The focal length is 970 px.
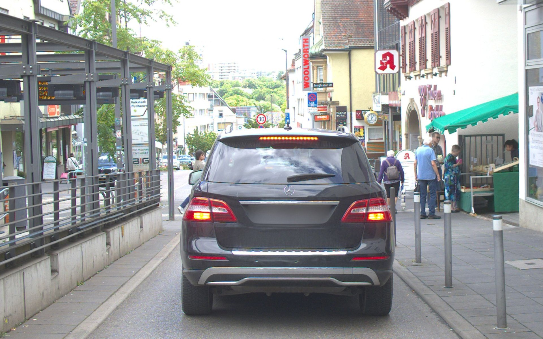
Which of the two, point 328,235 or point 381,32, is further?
point 381,32

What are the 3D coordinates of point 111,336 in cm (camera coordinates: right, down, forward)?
(-131, 140, 798)

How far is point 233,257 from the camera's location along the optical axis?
26.0 ft

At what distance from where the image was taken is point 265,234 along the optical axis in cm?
783

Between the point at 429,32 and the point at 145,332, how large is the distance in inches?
837

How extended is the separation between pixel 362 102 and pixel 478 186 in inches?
1416

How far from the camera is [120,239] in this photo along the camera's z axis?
1293 centimetres

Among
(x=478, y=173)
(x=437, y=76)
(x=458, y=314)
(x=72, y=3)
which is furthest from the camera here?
(x=72, y=3)

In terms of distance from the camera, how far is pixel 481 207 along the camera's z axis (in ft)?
68.4

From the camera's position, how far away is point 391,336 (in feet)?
26.9

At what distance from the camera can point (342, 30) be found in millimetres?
59385

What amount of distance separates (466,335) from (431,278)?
3.48 meters

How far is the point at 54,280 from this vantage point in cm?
926

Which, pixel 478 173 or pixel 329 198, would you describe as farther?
pixel 478 173

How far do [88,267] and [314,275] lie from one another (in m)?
3.80

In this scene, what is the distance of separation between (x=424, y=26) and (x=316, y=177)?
21940 mm

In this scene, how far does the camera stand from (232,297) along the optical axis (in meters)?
8.85

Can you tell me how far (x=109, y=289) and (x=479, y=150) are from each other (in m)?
14.5

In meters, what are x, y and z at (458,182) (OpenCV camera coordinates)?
(4.27, 0.36, 21.99)

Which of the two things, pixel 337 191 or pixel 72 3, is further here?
pixel 72 3

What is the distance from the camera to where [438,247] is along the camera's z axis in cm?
1499

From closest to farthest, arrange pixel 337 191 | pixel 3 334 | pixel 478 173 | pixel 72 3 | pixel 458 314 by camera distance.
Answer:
pixel 3 334 → pixel 337 191 → pixel 458 314 → pixel 478 173 → pixel 72 3

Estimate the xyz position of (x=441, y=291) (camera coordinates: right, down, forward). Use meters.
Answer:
(1.84, 1.34, 10.38)
